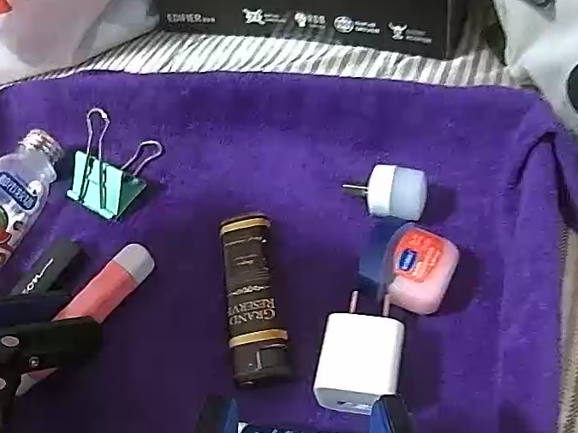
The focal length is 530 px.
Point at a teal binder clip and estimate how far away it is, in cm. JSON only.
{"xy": [100, 186], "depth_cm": 25.1}
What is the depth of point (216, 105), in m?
0.263
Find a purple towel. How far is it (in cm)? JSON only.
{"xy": [266, 143], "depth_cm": 26.3}
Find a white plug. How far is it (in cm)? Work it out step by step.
Position in the image: (361, 348)
Endpoints: (349, 412), (371, 315)
Size in pixels = √((371 − 349)² + (412 − 315)²) = 99 px
True size ≈ 3.4 cm
Depth = focal length × true size ÷ size in pixels = 530 × 3.4 ÷ 99 = 18.2 cm
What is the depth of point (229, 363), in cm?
20.7
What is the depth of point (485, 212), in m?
0.223
